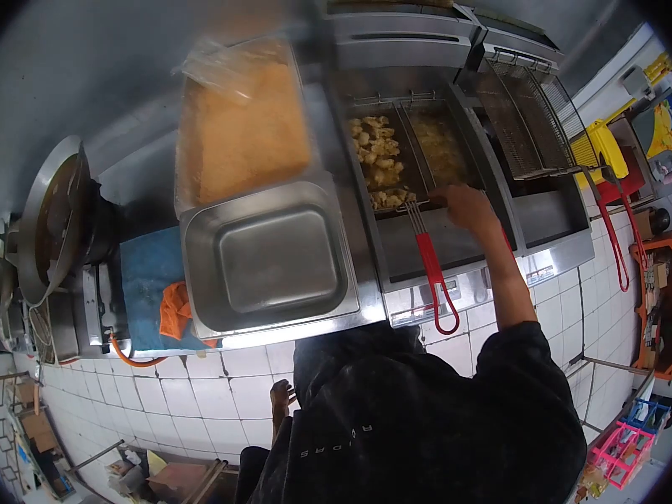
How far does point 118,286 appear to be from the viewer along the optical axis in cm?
59.5

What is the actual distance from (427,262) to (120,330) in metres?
0.903

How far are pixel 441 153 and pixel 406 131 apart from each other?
14.0 centimetres

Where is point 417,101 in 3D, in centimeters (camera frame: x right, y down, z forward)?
(26.2, -48.1, 69.4)

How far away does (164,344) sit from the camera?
0.557 metres

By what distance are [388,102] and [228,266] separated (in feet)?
2.116

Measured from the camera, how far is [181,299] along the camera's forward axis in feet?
1.702

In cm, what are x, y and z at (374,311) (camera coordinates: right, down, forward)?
(8.9, 13.5, 57.5)

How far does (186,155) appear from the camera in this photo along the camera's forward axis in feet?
1.723

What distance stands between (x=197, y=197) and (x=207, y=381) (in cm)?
133.2

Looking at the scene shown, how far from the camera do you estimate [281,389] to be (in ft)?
2.031

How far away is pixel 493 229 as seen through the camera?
33.3cm

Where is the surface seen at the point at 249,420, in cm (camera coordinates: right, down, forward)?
(-53.3, 105.1, 128.9)

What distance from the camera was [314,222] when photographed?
57.2 cm

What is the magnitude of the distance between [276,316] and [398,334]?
0.269m

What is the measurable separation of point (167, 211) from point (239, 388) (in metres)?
1.159

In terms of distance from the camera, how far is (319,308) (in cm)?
56.2

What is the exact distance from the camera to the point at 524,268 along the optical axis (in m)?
0.834
